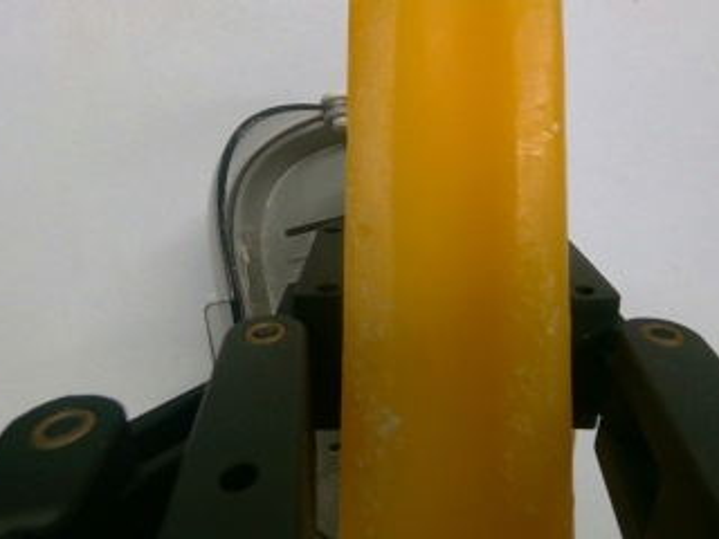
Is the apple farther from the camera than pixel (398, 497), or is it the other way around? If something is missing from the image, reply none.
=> none
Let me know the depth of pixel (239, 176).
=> Somewhere near 14.3 cm.
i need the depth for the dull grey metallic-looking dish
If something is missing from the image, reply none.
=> Roughly 15.4 cm from the viewpoint.
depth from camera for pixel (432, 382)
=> The camera is 7.0 cm from pixel (432, 382).
